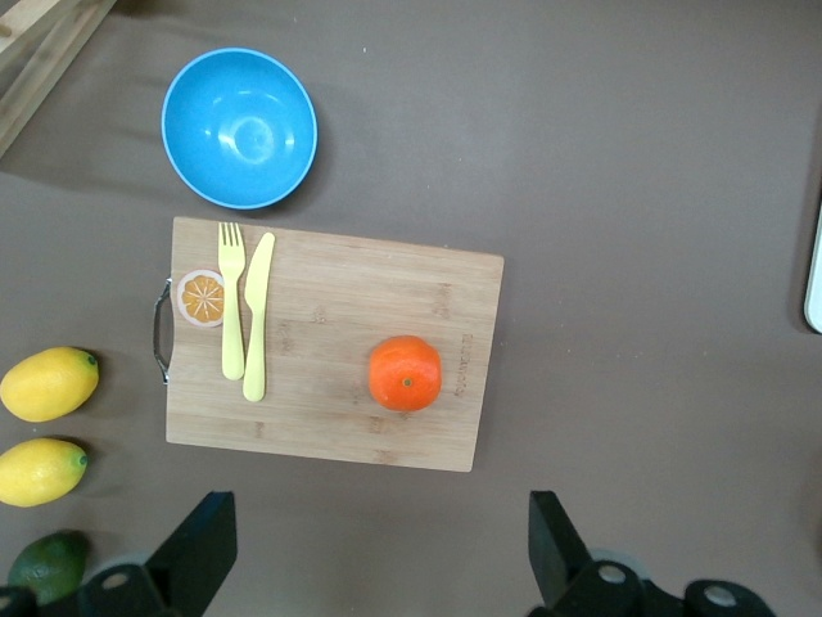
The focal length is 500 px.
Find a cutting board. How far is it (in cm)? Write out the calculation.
Pixel: (343, 292)
Opposite edges: (174, 329), (488, 363)
Apparent span = sqrt((488 - 174)^2 + (363 - 329)^2) = 316 px
Physical span: about 32.4 cm
Depth = focal length * physical span / apparent span = 500 * 32.4 / 316 = 51.3 cm
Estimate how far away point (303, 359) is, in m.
0.515
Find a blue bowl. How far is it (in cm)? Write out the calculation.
Pixel: (238, 112)
Opposite edges: (239, 48), (239, 208)
Apparent span = 208 - 48 = 160 px
Physical span: about 13.6 cm
Depth = focal length * physical span / apparent span = 500 * 13.6 / 160 = 42.5 cm
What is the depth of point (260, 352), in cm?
50.8
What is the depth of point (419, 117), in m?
0.489
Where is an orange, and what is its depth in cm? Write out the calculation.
Pixel: (403, 366)
Opposite edges: (405, 336), (405, 410)
Apparent span = 410 - 336 = 74 px
Physical span: about 7.1 cm
Depth = focal length * physical span / apparent span = 500 * 7.1 / 74 = 48.0 cm
